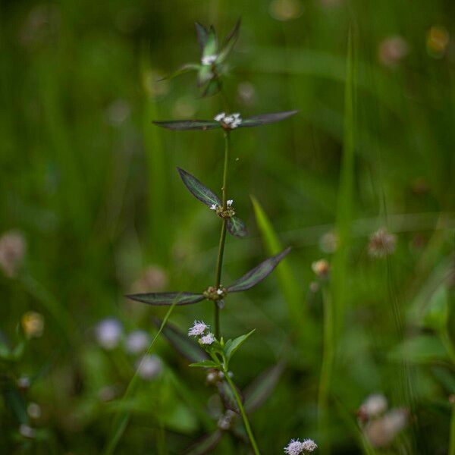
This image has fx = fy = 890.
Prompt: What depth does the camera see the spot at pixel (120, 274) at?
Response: Close to 47.6 cm.

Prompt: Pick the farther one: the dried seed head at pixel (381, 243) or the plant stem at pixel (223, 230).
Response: The dried seed head lies farther out.

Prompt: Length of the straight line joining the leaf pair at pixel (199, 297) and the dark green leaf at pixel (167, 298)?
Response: 1.1 cm or so.

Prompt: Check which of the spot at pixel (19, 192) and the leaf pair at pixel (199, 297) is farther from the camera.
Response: It would be the spot at pixel (19, 192).

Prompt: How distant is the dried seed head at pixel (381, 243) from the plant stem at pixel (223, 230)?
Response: Close to 9.7 cm.

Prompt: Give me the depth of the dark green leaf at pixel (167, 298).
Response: I'd estimate 29.3 cm.

